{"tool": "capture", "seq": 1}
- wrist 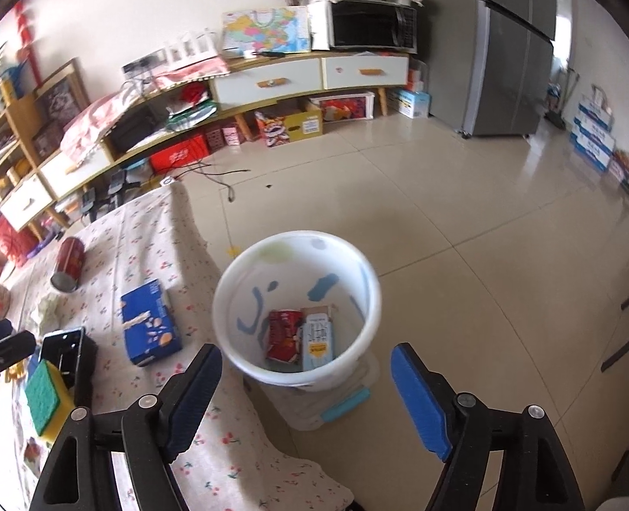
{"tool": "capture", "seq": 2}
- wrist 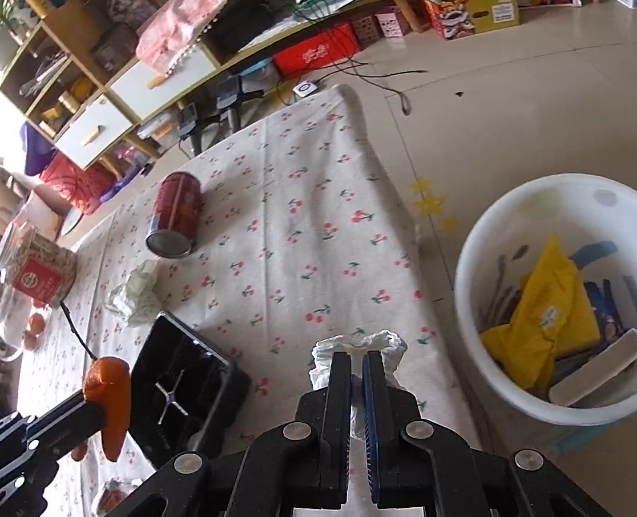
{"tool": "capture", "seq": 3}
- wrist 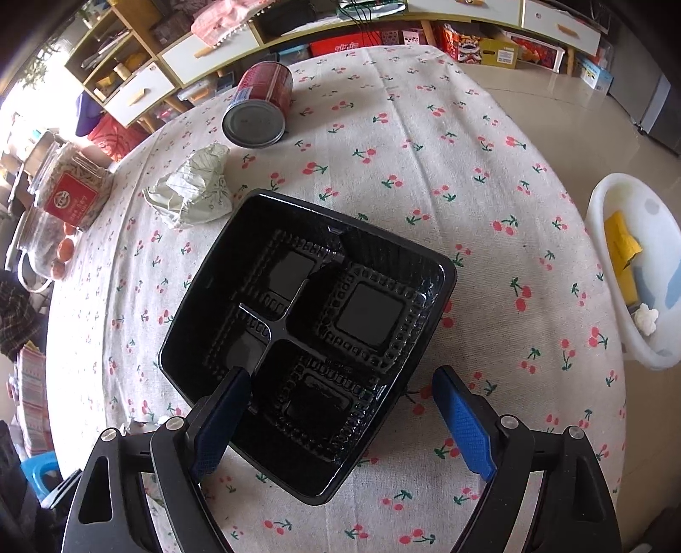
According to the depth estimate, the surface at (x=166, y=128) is 0.252 m from the camera.
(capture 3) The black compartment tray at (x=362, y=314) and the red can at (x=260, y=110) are 0.163 m apart.
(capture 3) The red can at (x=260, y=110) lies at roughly 0.149 m from the camera.
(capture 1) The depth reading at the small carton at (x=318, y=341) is 0.388 m.
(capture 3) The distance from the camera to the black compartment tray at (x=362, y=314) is 0.125 m.
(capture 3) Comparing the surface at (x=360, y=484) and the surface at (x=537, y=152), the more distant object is the surface at (x=537, y=152).
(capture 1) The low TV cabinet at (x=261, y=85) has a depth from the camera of 0.964 m.
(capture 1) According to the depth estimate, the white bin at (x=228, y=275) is 0.311 m from the camera.
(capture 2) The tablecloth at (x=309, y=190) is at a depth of 0.320 m.
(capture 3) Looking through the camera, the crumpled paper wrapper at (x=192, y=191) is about 0.121 m away.
